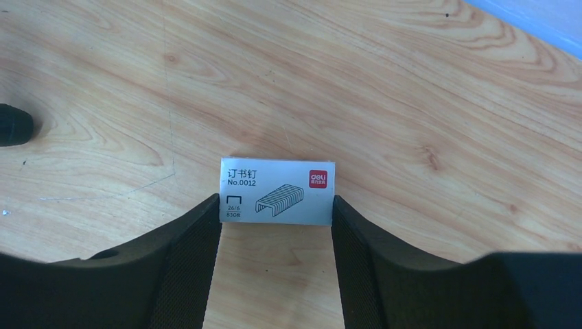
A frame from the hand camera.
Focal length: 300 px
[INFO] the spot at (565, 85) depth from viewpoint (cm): 17.0
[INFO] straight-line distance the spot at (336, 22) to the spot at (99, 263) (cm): 15.3
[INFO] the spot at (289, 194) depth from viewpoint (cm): 14.0
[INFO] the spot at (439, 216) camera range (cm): 16.5
